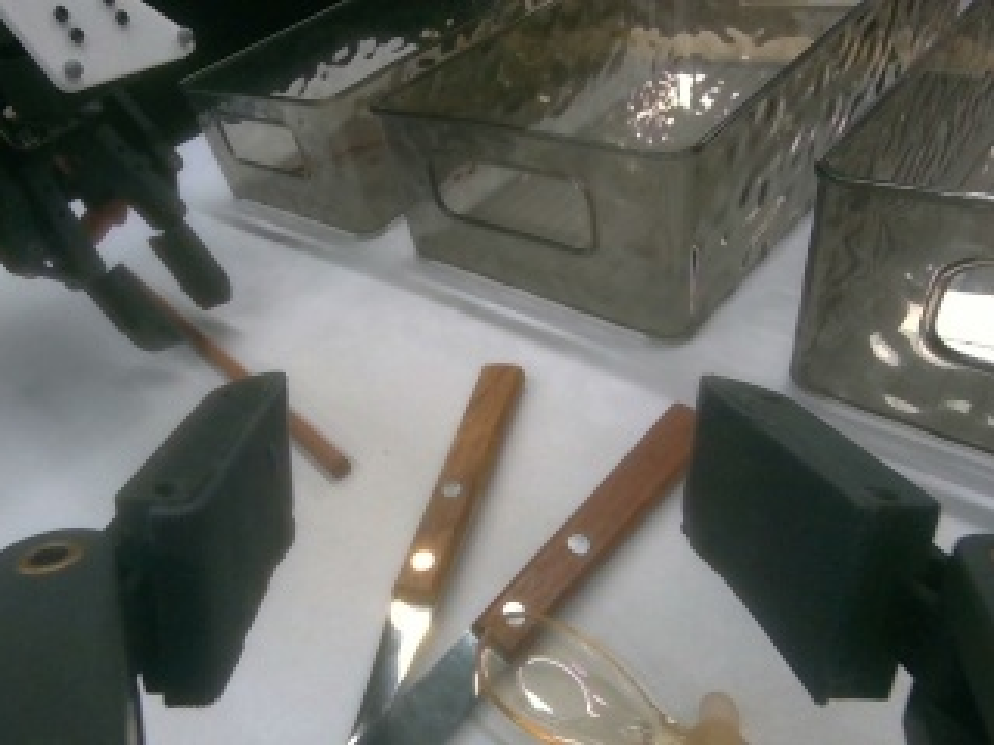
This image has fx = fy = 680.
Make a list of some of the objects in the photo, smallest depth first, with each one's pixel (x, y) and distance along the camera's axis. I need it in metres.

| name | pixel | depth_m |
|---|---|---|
| clear plastic spoon | [563, 687] | 0.169 |
| gray transparent plastic bin | [629, 162] | 0.212 |
| gray transparent plastic bin | [287, 119] | 0.346 |

